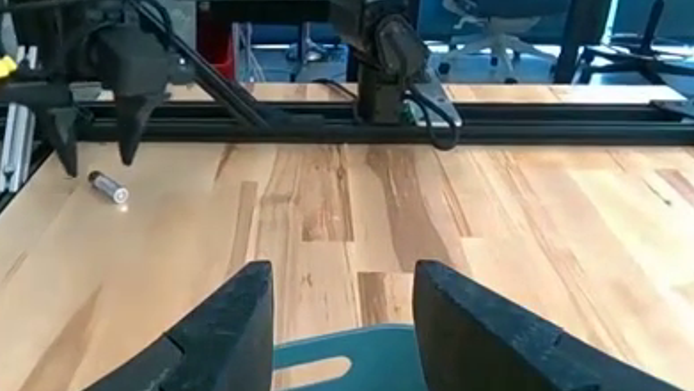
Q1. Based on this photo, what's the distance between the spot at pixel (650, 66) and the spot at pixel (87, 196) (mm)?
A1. Around 3419mm.

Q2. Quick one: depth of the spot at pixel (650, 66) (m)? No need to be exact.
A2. Close to 3.28m.

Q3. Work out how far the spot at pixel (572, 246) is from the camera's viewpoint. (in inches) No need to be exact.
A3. It's 19in away.

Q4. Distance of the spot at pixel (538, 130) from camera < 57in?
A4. Yes.

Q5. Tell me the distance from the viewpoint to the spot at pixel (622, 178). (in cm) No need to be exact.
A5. Maybe 59cm.

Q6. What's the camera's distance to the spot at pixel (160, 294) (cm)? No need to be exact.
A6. I'd estimate 41cm.

